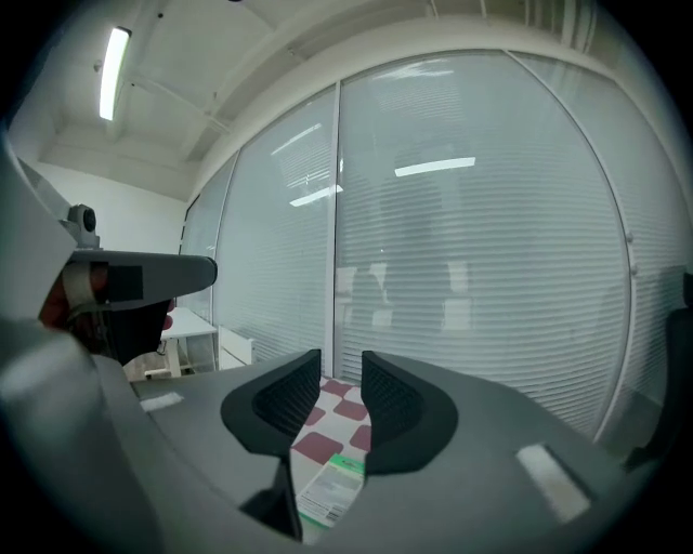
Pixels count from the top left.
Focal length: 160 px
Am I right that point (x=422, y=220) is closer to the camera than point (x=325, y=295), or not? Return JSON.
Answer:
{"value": true}
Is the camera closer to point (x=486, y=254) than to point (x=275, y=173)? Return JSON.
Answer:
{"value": true}
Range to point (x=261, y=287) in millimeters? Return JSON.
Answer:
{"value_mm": 715}
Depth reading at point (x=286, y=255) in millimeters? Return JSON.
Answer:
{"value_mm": 654}
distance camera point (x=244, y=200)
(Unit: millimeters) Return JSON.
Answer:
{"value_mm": 899}
